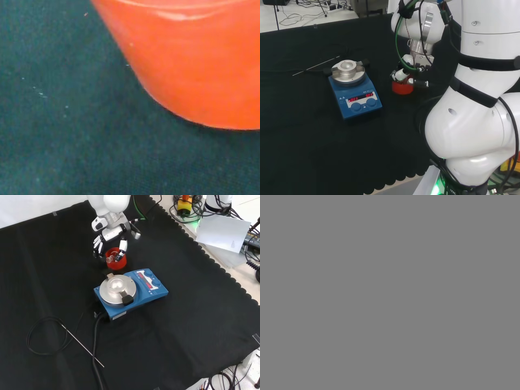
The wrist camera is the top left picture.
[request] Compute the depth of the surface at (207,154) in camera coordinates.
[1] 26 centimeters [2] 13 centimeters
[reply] 2
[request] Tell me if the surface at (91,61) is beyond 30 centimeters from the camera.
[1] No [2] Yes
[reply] 1
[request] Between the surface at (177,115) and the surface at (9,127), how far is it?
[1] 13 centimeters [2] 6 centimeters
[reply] 2
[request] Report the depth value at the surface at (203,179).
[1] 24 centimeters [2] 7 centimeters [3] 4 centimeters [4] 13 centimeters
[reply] 4
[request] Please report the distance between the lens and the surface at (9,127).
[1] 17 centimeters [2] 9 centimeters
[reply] 1
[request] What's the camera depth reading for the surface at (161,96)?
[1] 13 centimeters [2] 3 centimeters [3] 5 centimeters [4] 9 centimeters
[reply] 1
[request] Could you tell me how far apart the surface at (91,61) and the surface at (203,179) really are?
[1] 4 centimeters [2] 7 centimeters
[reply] 2
